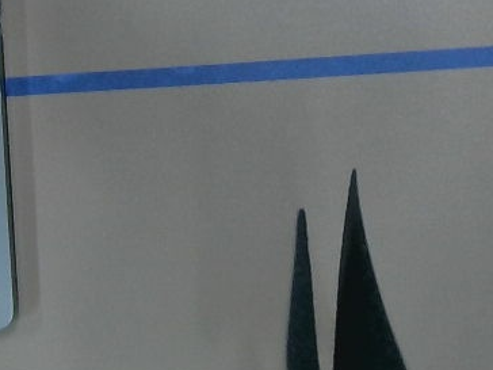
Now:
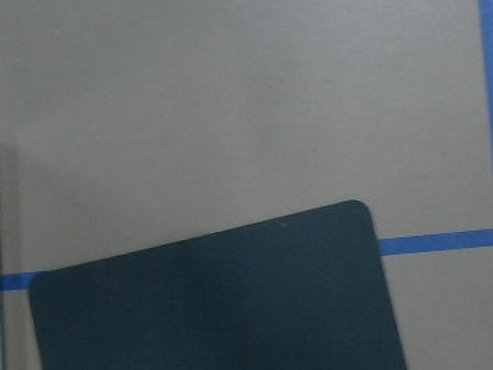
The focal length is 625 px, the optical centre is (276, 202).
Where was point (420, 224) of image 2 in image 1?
[490, 32]
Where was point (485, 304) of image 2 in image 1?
out of view
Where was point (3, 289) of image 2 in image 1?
[8, 93]
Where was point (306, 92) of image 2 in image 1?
out of view
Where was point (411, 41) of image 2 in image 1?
out of view
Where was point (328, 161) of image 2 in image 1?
out of view
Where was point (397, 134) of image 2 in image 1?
out of view
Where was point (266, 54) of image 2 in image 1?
out of view
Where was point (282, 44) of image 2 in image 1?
out of view
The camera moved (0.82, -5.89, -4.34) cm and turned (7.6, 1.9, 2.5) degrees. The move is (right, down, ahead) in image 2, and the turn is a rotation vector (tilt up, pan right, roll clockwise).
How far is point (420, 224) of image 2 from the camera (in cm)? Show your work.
In image 1: (490, 32)
Lens distortion: small
Without the rotation = (490, 32) rotated by (-7.6, -1.9, -2.5) degrees = (456, 111)
Shift in y = 111 − 224 = -113 px
Pixels from centre = 111 − 202 = -91 px
Depth = (focal length × move down − pixels from centre × move ahead) / shift = (625 × (-5.89) − (-91) × (-4.34)) / (-113) = (-3681.25 − 394.94) / (-113) = -4076.19 / (-113) = 36.1 cm
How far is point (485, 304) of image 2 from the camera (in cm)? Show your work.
In image 1: out of view, so can't triangulate
Estimated depth ≈ 36.0 cm
